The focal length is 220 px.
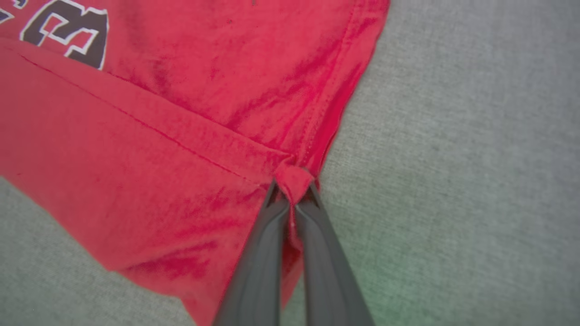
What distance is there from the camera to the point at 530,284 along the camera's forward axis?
0.088 meters

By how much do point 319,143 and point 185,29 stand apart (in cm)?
9.9

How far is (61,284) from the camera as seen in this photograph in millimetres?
101

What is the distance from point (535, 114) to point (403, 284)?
109 millimetres

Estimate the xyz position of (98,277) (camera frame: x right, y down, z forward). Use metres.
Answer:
(-0.090, 0.055, 0.100)

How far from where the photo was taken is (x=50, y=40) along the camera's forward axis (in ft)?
0.419

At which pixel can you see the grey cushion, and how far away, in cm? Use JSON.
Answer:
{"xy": [476, 136], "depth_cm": 10.4}

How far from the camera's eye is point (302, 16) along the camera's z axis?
11.9 centimetres

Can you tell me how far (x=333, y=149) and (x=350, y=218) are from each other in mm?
32

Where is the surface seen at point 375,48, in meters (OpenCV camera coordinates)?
(0.047, -0.061, 0.119)

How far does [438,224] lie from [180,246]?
0.114 metres

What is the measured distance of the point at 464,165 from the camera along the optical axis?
10.1cm

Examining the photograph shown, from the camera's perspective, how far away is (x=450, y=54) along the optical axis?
11.7cm

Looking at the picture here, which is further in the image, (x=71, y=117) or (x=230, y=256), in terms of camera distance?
(x=71, y=117)

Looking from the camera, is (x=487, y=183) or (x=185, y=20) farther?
(x=185, y=20)

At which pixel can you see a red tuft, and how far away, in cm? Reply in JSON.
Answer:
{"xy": [292, 178], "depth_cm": 9.2}

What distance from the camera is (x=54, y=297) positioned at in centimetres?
10.0

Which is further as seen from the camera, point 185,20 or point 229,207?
point 185,20

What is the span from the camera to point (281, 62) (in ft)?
0.372
